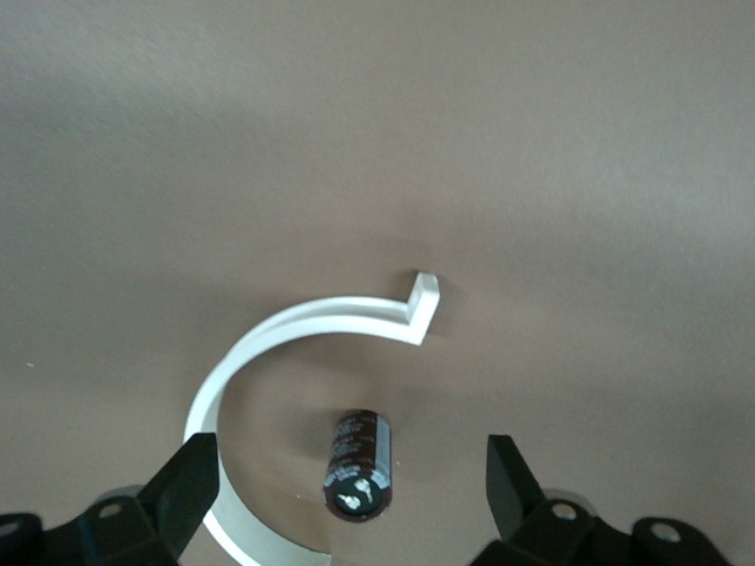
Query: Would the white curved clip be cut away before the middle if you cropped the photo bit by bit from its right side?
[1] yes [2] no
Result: 2
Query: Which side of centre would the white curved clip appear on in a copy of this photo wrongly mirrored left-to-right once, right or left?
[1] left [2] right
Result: 2
